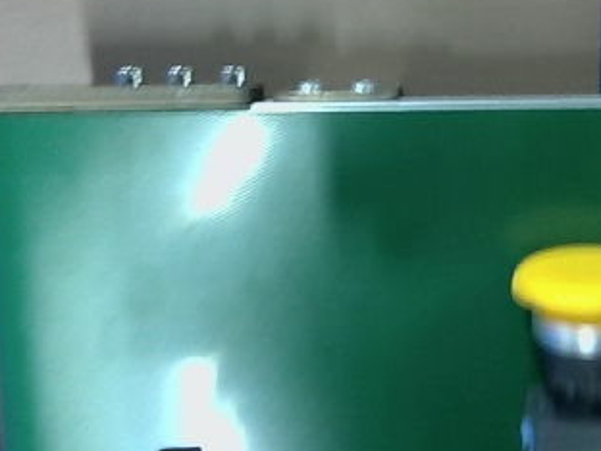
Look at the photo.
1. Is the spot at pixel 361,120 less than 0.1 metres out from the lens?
Nope
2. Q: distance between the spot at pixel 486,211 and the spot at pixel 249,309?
74 millimetres
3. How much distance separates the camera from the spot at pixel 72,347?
275 millimetres
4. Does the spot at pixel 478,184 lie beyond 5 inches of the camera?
Yep
